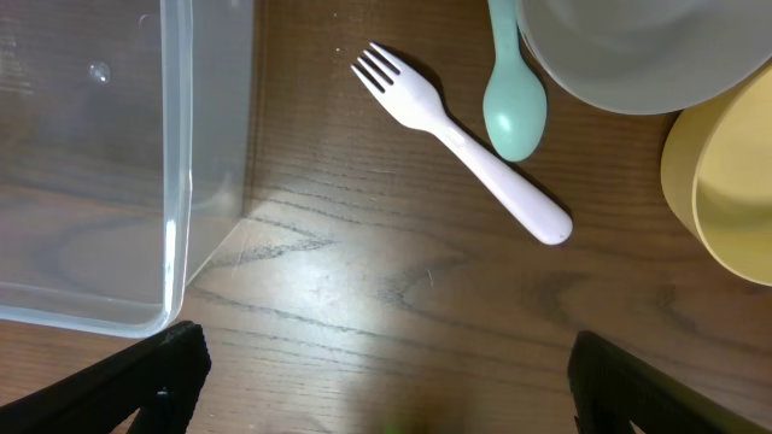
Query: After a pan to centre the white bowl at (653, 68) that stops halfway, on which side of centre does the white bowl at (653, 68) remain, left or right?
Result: right
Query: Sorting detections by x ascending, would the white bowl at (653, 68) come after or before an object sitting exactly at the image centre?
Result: after
